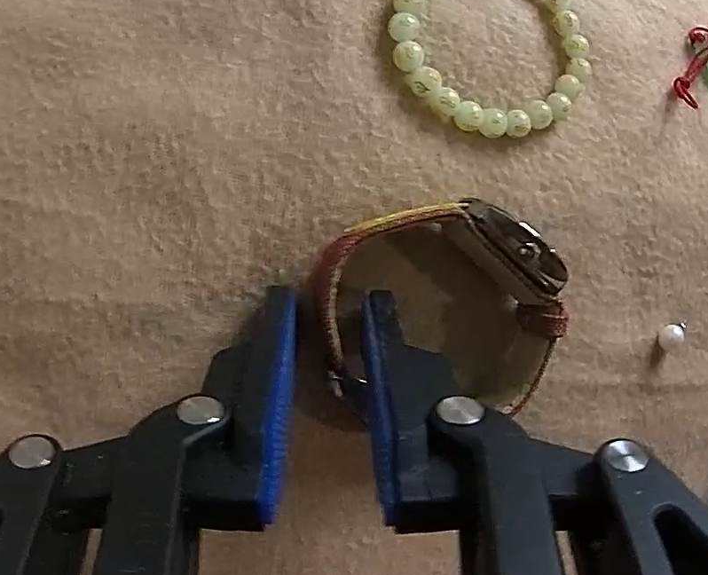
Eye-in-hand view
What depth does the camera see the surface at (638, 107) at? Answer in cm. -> 15.1 cm
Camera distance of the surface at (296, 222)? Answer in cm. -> 12.5 cm
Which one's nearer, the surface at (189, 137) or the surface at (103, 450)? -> The surface at (103, 450)
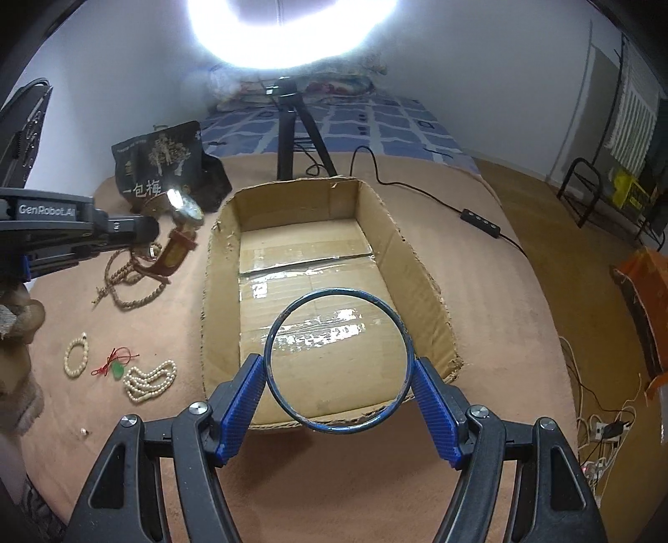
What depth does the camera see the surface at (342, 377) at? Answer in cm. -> 20.5 cm
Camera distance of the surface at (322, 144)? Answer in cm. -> 33.3 cm
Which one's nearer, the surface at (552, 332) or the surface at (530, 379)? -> The surface at (530, 379)
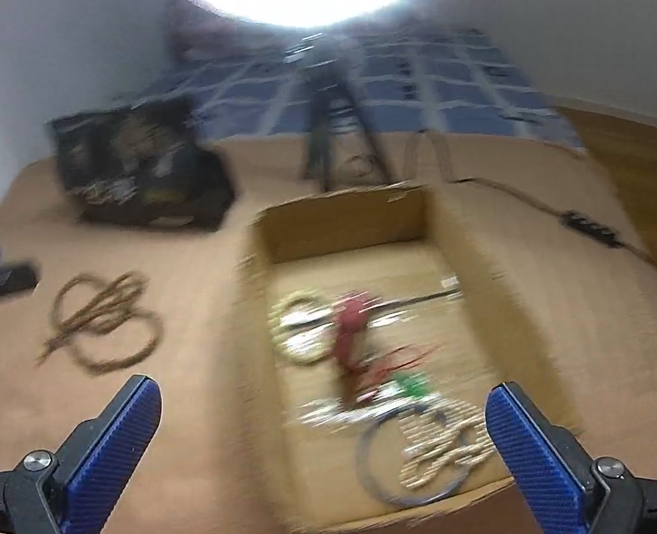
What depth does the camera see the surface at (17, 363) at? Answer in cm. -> 30.3 cm
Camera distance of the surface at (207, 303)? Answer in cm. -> 34.9 cm
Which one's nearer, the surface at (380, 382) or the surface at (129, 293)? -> The surface at (380, 382)
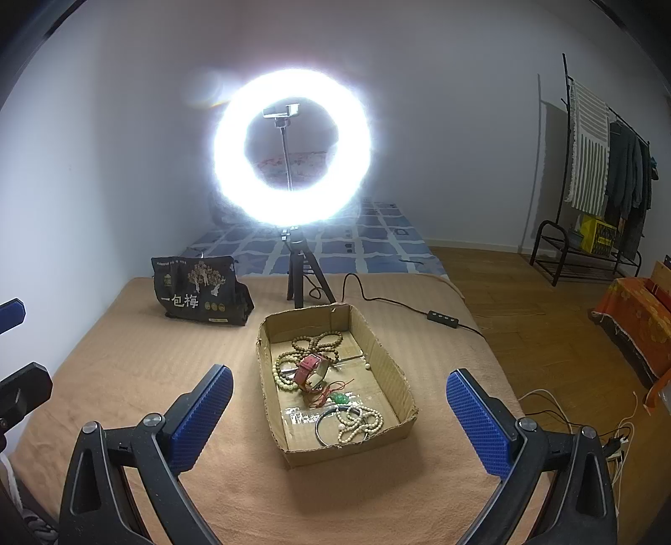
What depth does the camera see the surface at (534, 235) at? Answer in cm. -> 169.0 cm
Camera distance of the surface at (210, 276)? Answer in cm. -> 47.8 cm
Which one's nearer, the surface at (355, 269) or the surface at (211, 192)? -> The surface at (355, 269)
